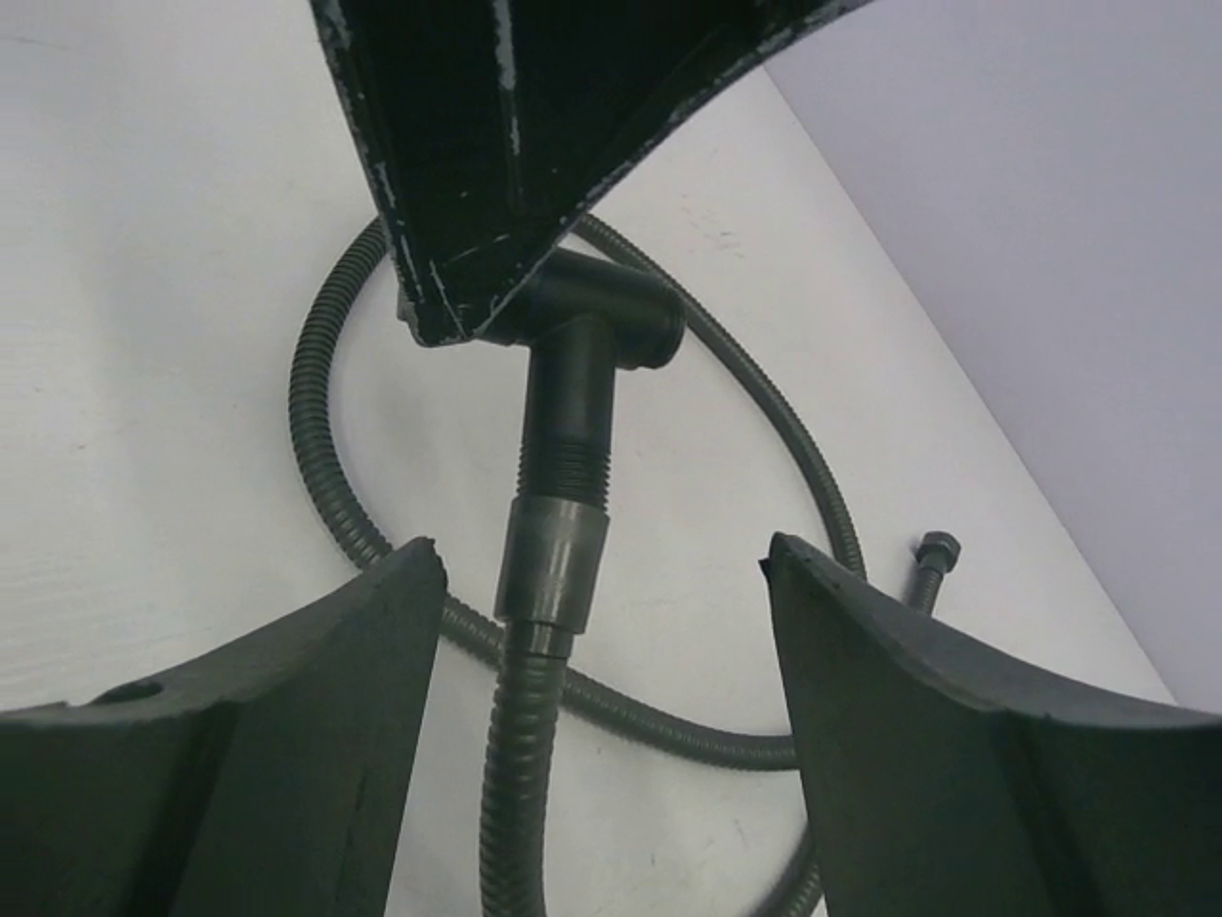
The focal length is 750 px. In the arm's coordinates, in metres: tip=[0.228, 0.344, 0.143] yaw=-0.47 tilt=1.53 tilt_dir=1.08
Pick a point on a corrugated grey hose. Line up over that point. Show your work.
Corrugated grey hose: at (621, 715)
Spot straight below the gripper: (572, 585)
Error right in the image: about 0.076 m
Error up in the image: about 0.015 m (as if seen from straight overhead; perspective puts the point's pixel below the landing spot)
Image right, in the arm's axes = (cos(yaw), sin(yaw)) = (cos(-0.47), sin(-0.47)) = (0.892, -0.453)
Image up, in the arm's axes = (-sin(yaw), cos(yaw)) = (0.453, 0.892)
Move = error right * image right + error up * image up = 0.076 * (0.892, -0.453) + 0.015 * (0.453, 0.892) = (0.075, -0.021) m
Goal = tip + move = (0.228, 0.344) + (0.075, -0.021) = (0.303, 0.323) m
Distance to move = sqrt(0.075^2 + (-0.021)^2) = 0.078 m
Lined up before the move (within 0.02 m)? 0.078 >= 0.02, so no
